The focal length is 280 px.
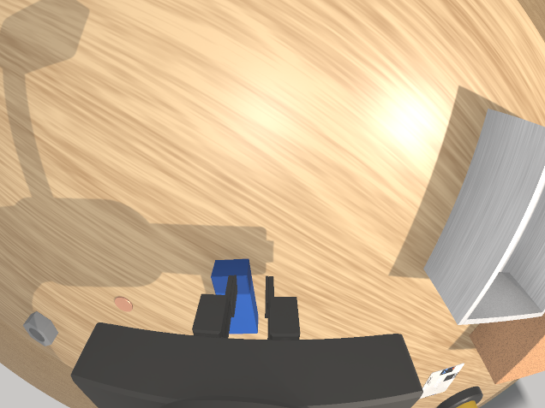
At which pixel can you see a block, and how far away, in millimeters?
(244,293), 185 millimeters

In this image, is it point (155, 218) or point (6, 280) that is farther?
point (6, 280)

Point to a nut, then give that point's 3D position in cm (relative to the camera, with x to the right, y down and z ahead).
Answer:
(42, 327), at (-26.4, 14.0, 23.0)

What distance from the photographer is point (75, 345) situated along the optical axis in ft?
0.863

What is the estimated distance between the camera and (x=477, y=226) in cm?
14.9

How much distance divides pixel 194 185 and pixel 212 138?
1.27 inches

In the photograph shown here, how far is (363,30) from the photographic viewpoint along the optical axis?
0.131 metres

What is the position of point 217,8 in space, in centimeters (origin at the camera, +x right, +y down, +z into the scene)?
(-3.0, -10.5, 12.6)

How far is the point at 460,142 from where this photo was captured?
157mm

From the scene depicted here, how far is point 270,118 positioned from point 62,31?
0.151m

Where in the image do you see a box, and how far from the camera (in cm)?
[531, 336], 16.8 cm

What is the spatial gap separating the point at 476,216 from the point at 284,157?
0.430 feet

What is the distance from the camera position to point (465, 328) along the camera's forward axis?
0.245 m

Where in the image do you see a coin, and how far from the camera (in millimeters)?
(123, 304), 219 millimeters

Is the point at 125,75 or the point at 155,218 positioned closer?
the point at 125,75

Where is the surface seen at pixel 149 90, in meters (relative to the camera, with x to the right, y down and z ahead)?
(-0.071, -0.066, 0.146)

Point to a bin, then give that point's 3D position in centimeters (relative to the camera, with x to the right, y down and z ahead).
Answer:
[500, 220], at (13.4, 0.9, 12.9)

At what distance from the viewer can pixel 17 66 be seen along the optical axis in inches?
5.08

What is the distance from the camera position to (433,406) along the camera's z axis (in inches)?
13.65

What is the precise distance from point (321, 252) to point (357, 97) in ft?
0.346

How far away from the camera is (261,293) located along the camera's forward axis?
211 millimetres

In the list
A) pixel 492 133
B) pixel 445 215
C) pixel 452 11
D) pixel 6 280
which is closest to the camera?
pixel 452 11

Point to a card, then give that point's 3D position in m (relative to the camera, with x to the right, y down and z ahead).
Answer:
(440, 381), at (0.238, 0.249, 0.298)
